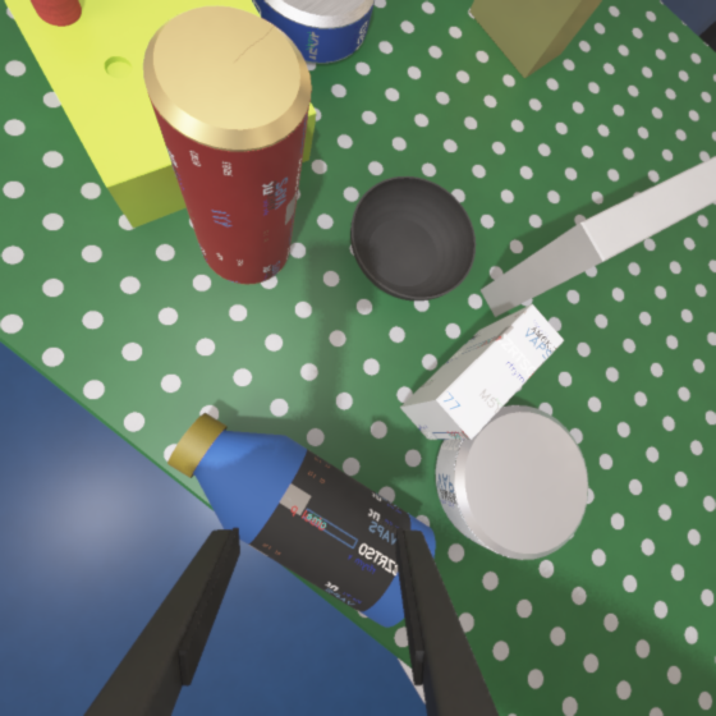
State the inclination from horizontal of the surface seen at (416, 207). around 45°
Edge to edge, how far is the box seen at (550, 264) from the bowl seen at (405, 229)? around 20 mm
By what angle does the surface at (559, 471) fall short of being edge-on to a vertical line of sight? around 90°
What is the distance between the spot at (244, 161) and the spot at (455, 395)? around 140 mm
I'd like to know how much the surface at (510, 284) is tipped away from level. around 90°
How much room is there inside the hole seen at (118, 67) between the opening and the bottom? around 4 mm
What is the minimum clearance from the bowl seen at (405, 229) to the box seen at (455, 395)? around 33 mm
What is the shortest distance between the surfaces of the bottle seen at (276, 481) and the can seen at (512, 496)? around 19 mm
